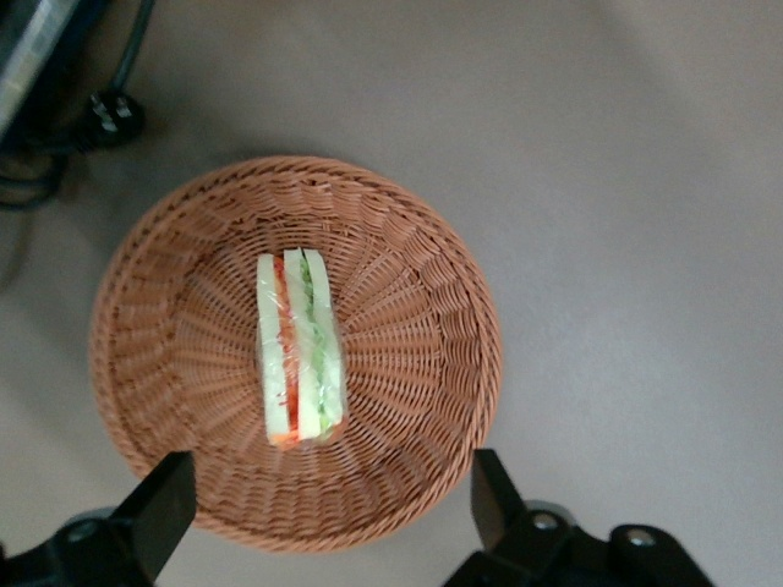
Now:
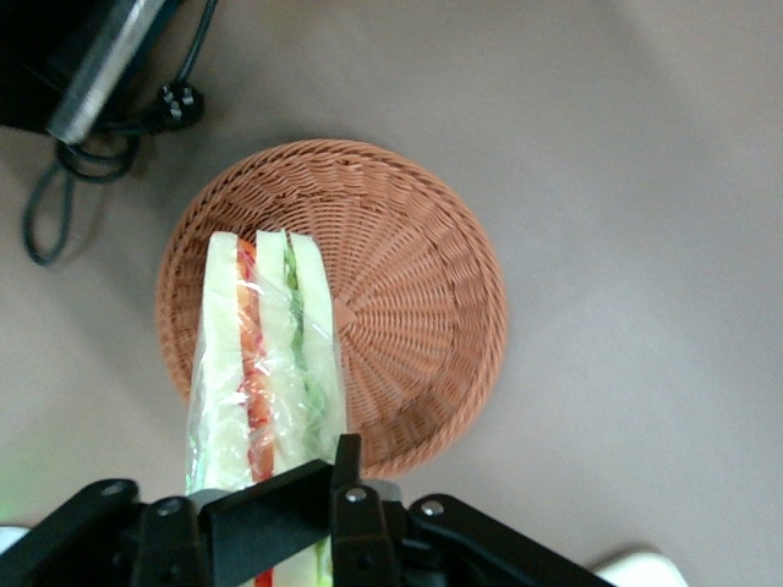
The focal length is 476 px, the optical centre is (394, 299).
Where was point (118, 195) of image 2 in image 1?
[43, 224]
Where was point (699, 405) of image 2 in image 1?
[709, 437]
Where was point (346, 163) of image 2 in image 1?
[313, 183]
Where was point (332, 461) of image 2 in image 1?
on the gripper
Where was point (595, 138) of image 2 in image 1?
[589, 150]
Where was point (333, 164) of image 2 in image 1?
[297, 184]
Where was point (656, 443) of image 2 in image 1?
[665, 480]
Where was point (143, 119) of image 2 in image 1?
[71, 135]
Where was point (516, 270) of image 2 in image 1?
[508, 297]
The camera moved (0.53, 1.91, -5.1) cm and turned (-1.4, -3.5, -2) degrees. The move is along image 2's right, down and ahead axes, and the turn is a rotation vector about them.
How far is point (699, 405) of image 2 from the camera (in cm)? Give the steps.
In image 1: (709, 437)
Lens distortion: small
With the camera's turn undone = (709, 437) rotated by (1.4, 3.5, 2) degrees = (745, 442)
Disparity in x = 745 − 699 = 46 px
Pixels from centre = 745 − 394 = 351 px
Depth = (focal length × move right − pixels from centre × move ahead) ÷ disparity = (476 × 0.53 − 351 × (-5.1)) ÷ 46 = (252.28 − (-1790.1)) ÷ 46 = 2042.38 ÷ 46 = 44.4 cm
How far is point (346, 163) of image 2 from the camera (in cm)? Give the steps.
In image 1: (313, 183)
Lens distortion: small
With the camera's turn undone = (313, 183) rotated by (1.4, 3.5, 2) degrees = (347, 169)
Disparity in y = 169 − 163 = 6 px, too small to triangulate
Depth ≈ 37.9 cm
